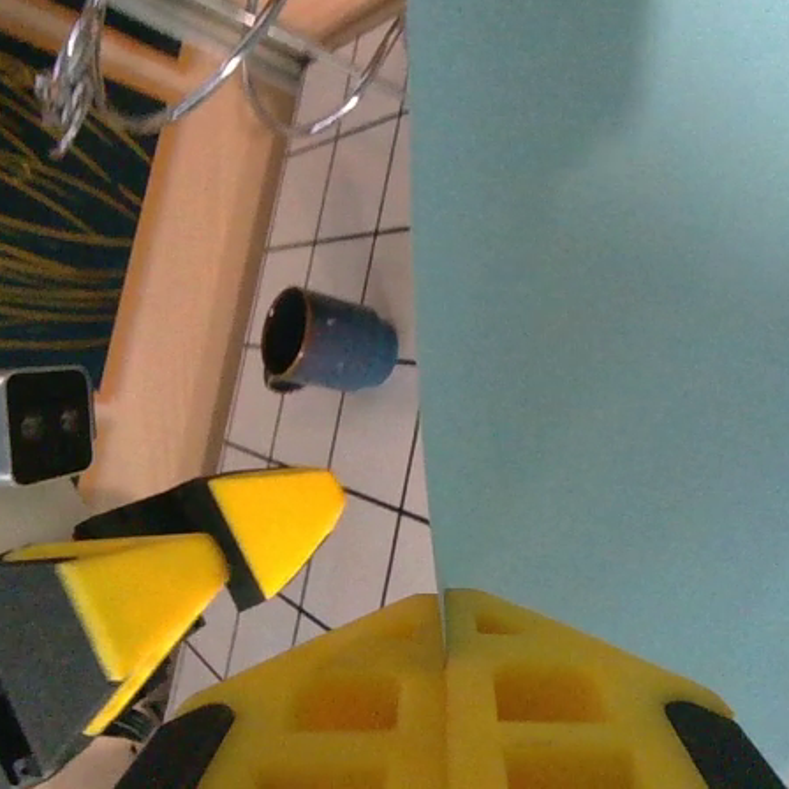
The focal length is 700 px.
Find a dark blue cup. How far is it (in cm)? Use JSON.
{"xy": [324, 340], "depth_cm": 45.5}
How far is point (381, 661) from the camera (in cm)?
7.2
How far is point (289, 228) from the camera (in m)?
0.68
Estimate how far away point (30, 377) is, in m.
0.25
